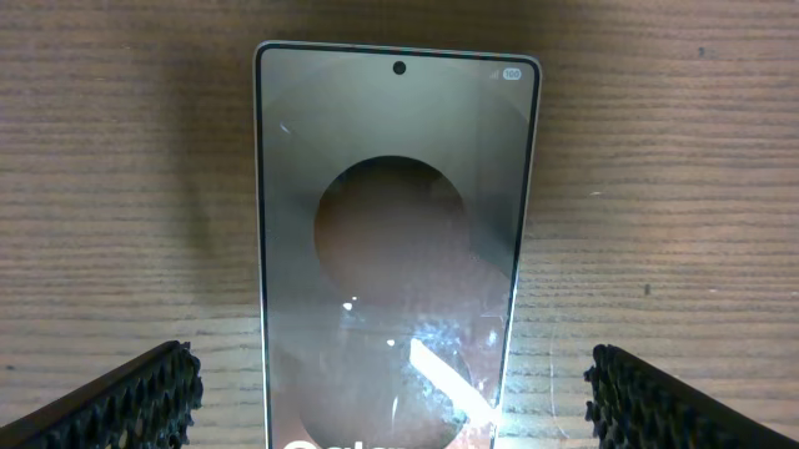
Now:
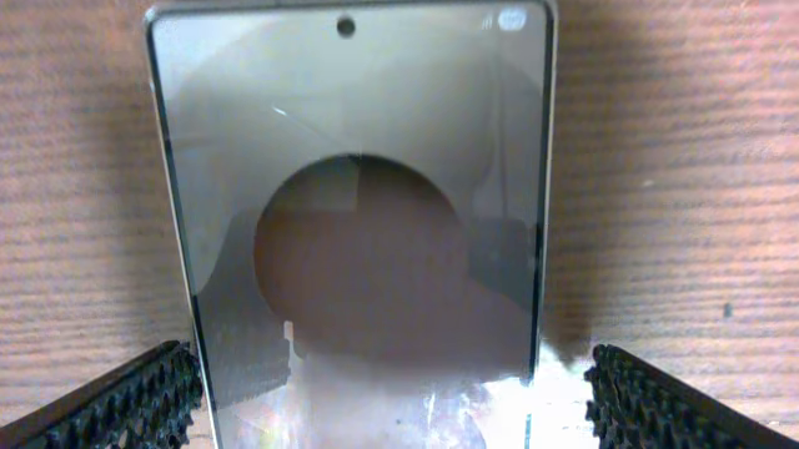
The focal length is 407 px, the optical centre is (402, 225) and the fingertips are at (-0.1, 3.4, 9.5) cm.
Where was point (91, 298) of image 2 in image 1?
[173, 252]
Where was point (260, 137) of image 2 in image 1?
[330, 140]
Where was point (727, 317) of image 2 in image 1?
[647, 294]
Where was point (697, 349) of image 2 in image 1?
[625, 318]
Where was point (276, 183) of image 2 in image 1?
[334, 176]
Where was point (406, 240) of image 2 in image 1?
[425, 220]
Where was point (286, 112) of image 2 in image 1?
[350, 123]
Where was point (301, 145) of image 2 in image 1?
[357, 147]
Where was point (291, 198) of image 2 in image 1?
[343, 188]
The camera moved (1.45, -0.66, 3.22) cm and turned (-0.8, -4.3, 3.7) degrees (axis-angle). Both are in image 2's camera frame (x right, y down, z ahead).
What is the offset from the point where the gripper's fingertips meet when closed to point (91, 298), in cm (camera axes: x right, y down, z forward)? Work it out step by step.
Same point in image 1: (173, 252)
Lens distortion: small
Corrected for the turn = (173, 252) rotated by (0.8, 4.3, -3.7) degrees = (214, 259)
Parallax in x = 214 - 91 = 123 px
Pixels from centre = 214 - 402 = -188 px
Depth = (focal length * move right - pixels from centre * move ahead) / parallax = (407 * 1.45 - (-188) * 3.22) / 123 = (590.15 - (-605.36)) / 123 = 1195.51 / 123 = 9.7 cm
Right of the camera = (x - centre x) * depth / focal length = (91 - 402) * 9.7 / 407 = -7.4 cm
Down from the camera = (y - centre y) * depth / focal length = (298 - 225) * 9.7 / 407 = 1.7 cm
From the fingertips = (right, down, depth) - fingertips = (-7.4, 1.7, 9.7) - (-0.1, 3.4, 9.5) = (-7.3, -1.7, 0.2) cm
Between the fingers? no
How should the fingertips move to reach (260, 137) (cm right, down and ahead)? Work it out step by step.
Same point in image 1: (330, 140)
Lens distortion: small
Corrected for the turn = (330, 140) rotated by (0.8, 4.3, -3.7) degrees = (356, 139)
Parallax in x = 356 - 260 = 96 px
Pixels from centre = 356 - 402 = -46 px
Depth = (focal length * move right - pixels from centre * move ahead) / parallax = (407 * 1.45 - (-46) * 3.22) / 96 = (590.15 - (-148.12)) / 96 = 738.27 / 96 = 7.7 cm
Right of the camera = (x - centre x) * depth / focal length = (260 - 402) * 7.7 / 407 = -2.7 cm
Down from the camera = (y - centre y) * depth / focal length = (137 - 225) * 7.7 / 407 = -1.7 cm
From the fingertips = (right, down, depth) - fingertips = (-2.7, -1.7, 7.7) - (-0.1, 3.4, 9.5) = (-2.6, -5.1, -1.8) cm
Between the fingers? no
